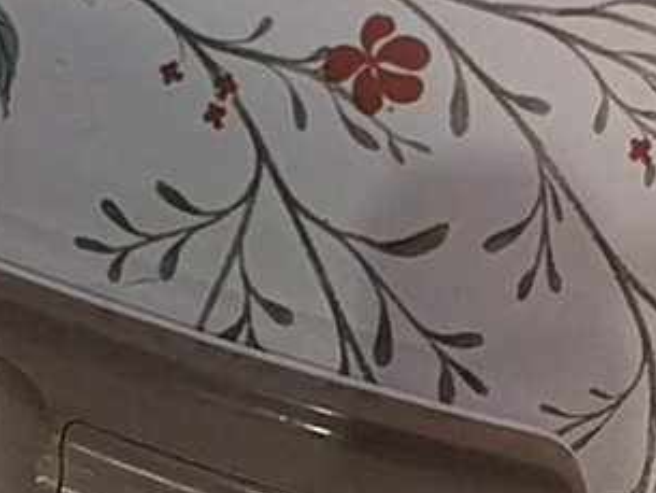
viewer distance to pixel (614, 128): 104mm.
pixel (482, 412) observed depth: 114mm.
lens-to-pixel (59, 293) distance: 116mm.
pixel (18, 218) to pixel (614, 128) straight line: 102mm.
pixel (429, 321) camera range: 114mm.
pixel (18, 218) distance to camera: 125mm.
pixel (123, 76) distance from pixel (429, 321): 64mm.
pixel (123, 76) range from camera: 118mm.
